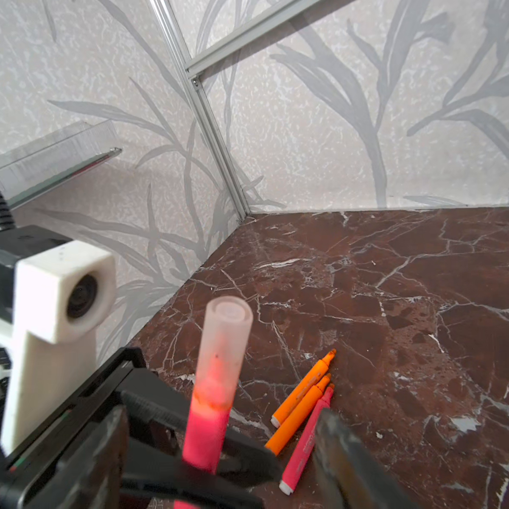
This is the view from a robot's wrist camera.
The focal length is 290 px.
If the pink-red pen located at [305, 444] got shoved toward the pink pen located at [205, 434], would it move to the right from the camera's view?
no

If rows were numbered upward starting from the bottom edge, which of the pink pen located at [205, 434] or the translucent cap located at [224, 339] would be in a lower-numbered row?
the pink pen

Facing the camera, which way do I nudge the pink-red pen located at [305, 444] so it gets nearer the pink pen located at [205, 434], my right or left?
right

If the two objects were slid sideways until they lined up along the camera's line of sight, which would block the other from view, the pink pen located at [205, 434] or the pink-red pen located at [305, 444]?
the pink pen

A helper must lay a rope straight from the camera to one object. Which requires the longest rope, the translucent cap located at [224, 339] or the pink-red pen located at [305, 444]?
the pink-red pen

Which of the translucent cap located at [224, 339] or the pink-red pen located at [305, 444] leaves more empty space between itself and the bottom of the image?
the translucent cap

